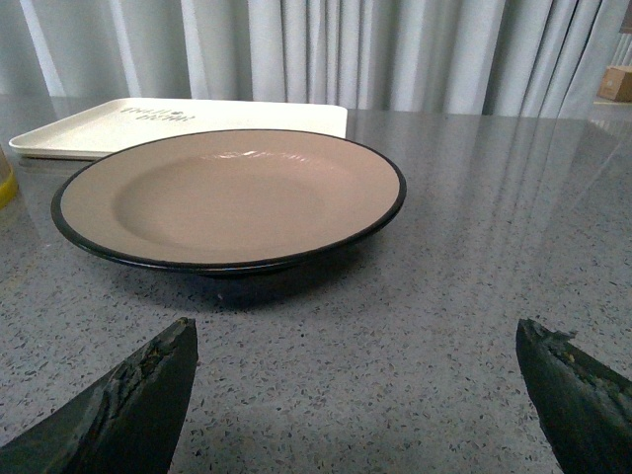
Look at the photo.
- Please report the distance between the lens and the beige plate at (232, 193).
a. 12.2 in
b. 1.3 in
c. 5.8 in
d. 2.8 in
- a
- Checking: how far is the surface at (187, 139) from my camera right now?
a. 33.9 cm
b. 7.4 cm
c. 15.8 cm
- a
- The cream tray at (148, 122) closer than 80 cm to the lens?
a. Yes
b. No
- a
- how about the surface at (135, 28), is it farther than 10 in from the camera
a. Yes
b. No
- a
